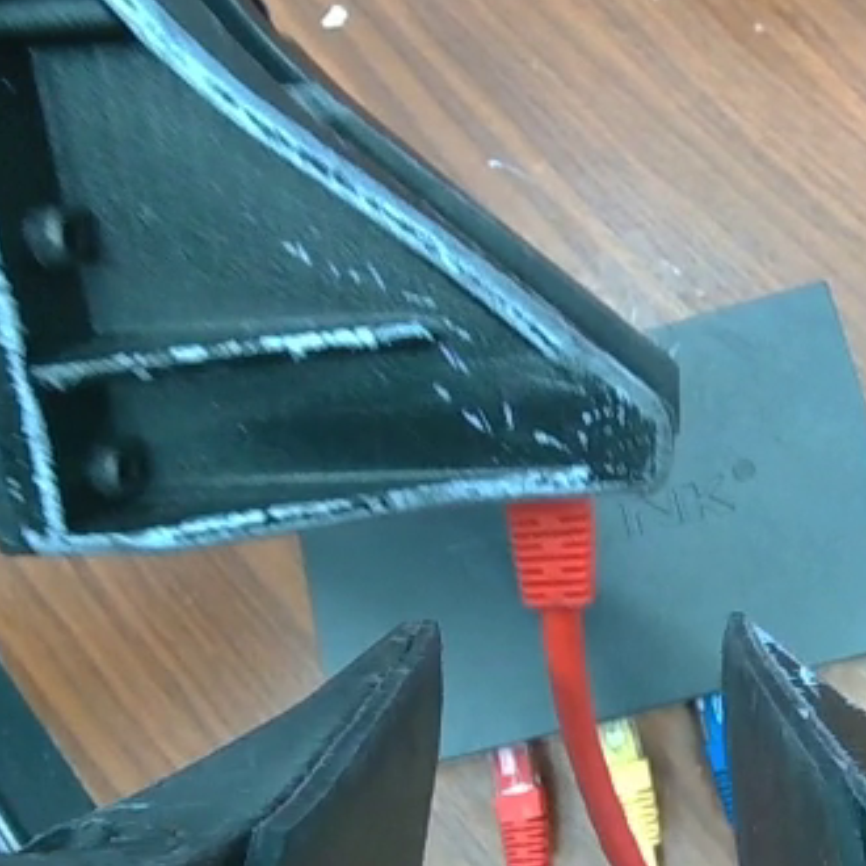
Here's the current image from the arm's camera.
Q1. To slide the switch located at (775, 518) horizontally in the image until it touches the red plug located at (552, 547), which way does the switch located at (775, 518) move, left or right?
a. left
b. right
A1. a

Q2. If the wrist camera were aimed at the red plug located at (552, 547), which way should it pan to aim at the switch located at (775, 518), left or right?
a. left
b. right
A2. b

